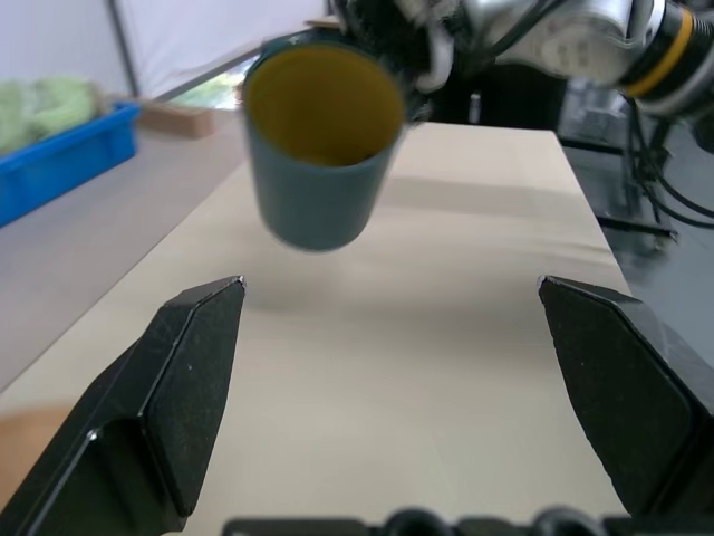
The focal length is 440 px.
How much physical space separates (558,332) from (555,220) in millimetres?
391

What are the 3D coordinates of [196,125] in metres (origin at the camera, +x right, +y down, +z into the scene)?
(-0.230, -0.207, 0.630)

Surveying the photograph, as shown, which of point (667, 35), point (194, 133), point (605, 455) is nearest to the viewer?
point (605, 455)

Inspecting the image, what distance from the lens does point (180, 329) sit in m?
0.07

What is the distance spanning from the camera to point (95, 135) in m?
0.50

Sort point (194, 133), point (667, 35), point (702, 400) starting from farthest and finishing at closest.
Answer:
point (194, 133) > point (667, 35) > point (702, 400)

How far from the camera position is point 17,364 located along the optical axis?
0.957ft

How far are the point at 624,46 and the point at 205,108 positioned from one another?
1.750 ft

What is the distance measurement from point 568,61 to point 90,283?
39.6 centimetres

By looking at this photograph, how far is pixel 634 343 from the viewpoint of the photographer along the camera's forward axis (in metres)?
0.07

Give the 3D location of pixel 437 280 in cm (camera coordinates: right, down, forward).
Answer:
(6.5, 0.9, 35.7)

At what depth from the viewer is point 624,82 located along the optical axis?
0.964 ft

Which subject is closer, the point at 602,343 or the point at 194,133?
the point at 602,343

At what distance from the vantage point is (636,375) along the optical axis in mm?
69

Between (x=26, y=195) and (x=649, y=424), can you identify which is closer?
(x=649, y=424)

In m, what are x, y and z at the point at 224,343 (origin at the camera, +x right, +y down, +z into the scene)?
(-0.026, 0.015, 0.087)

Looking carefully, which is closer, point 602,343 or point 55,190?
point 602,343

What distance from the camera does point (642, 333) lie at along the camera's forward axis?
0.07 m

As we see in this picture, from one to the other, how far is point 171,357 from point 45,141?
489 millimetres

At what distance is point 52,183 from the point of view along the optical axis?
0.46 m

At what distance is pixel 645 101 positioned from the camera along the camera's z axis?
0.990 feet

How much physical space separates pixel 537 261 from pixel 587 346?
32.3 cm
